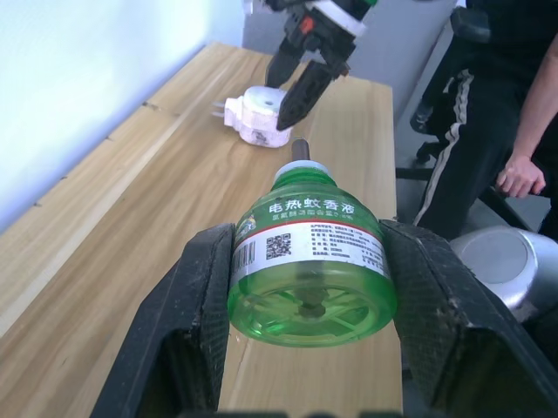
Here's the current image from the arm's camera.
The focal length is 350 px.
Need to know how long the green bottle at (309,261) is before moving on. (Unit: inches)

2.2 inches

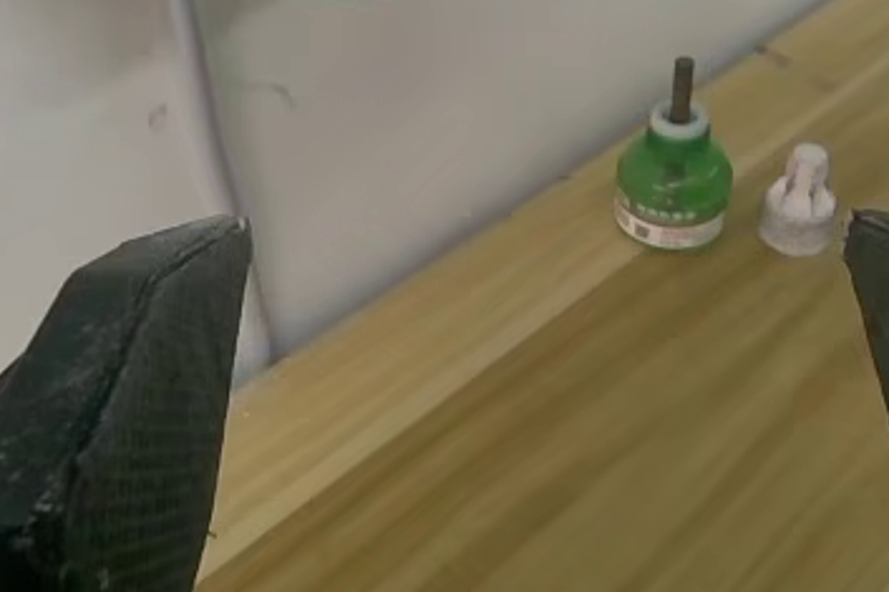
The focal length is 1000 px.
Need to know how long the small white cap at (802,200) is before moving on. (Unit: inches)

1.6 inches

